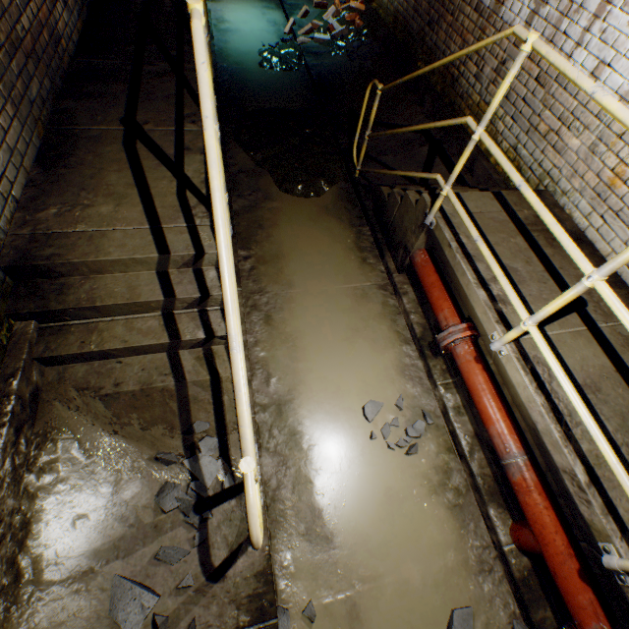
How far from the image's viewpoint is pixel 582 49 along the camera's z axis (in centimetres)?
273

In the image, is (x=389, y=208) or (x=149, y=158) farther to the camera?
(x=389, y=208)

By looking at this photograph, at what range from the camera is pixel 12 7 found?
94.7 inches

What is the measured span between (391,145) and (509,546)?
190 inches

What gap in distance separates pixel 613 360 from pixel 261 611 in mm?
2875

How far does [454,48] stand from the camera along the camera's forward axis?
4.21 metres

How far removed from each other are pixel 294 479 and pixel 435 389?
149cm

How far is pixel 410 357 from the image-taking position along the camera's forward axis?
123 inches

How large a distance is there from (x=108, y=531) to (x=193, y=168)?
268cm

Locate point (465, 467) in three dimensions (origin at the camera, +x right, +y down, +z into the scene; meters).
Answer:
(1.26, 1.27, 2.62)

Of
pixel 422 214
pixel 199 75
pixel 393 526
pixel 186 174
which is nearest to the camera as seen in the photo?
pixel 199 75

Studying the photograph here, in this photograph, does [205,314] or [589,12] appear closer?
[205,314]

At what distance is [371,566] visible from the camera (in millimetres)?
2236

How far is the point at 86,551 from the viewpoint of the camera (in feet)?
5.99

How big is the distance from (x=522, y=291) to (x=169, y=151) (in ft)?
10.3

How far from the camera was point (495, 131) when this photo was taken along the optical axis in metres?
3.72

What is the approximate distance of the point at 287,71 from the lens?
5902mm

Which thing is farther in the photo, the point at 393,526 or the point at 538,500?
the point at 393,526

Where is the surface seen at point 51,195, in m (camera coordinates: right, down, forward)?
(-1.94, -0.88, 2.32)

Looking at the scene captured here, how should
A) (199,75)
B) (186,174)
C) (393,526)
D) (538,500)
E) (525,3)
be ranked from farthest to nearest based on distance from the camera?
(525,3) > (186,174) > (393,526) > (538,500) > (199,75)

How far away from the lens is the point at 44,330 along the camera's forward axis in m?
2.14

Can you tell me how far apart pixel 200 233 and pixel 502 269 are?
2.37 m

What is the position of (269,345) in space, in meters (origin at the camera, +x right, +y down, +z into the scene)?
(-0.43, 0.30, 3.01)
